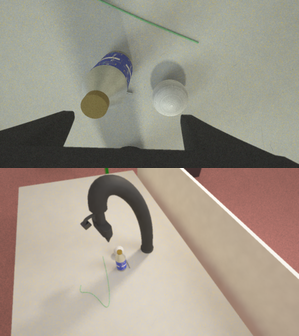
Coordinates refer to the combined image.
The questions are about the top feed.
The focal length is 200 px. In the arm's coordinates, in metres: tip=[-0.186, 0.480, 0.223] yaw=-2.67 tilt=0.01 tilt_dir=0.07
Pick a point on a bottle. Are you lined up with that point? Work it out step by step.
Bottle: pixel (106, 84)
Where the gripper would land: (143, 42)
Gap right in the picture: about -0.040 m
Gap up in the picture: about -0.029 m
Picture right, in the arm's axes = (cos(yaw), sin(yaw)) = (cos(-2.67), sin(-2.67)) = (-0.891, -0.454)
Picture up, in the arm's axes = (-sin(yaw), cos(yaw)) = (0.454, -0.891)
Move = gap right * picture right + gap up * picture up = -0.040 * (-0.891, -0.454) + (-0.029) * (0.454, -0.891) = (0.022, 0.044) m
New position = tip + move = (-0.186, 0.480) + (0.022, 0.044) = (-0.164, 0.524) m
Length of the move = sqrt(0.022^2 + 0.044^2) = 0.049 m
Lined up (within 0.02 m)? 0.049 >= 0.02, so no
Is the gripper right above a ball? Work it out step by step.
Ball: pixel (170, 97)
Where the gripper would land: (143, 42)
Gap right in the picture: about 0.049 m
Gap up in the picture: about -0.079 m
Picture right, in the arm's axes = (cos(yaw), sin(yaw)) = (cos(-2.67), sin(-2.67)) = (-0.891, -0.454)
Picture up, in the arm's axes = (-sin(yaw), cos(yaw)) = (0.454, -0.891)
Move = gap right * picture right + gap up * picture up = 0.049 * (-0.891, -0.454) + (-0.079) * (0.454, -0.891) = (-0.080, 0.048) m
New position = tip + move = (-0.186, 0.480) + (-0.080, 0.048) = (-0.266, 0.528) m
Length of the move = sqrt((-0.080)^2 + 0.048^2) = 0.093 m
Lined up (within 0.02 m)? 0.093 >= 0.02, so no
